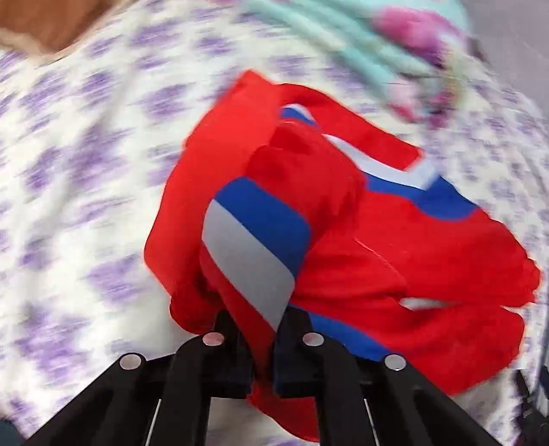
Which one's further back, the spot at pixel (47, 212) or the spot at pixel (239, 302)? That would be the spot at pixel (47, 212).
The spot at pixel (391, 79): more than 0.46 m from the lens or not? No.
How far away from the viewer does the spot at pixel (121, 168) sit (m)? Maybe 0.195 m.
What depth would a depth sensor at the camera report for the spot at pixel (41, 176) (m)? Somewhere near 0.169 m.
